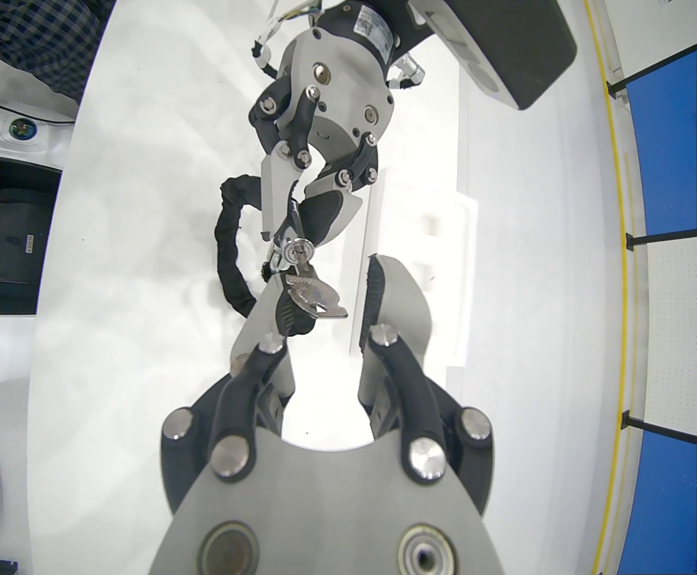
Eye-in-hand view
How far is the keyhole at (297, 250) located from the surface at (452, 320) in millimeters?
386 mm
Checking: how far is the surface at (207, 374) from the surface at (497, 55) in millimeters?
408 mm
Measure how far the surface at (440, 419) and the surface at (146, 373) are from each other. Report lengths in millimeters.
378 mm
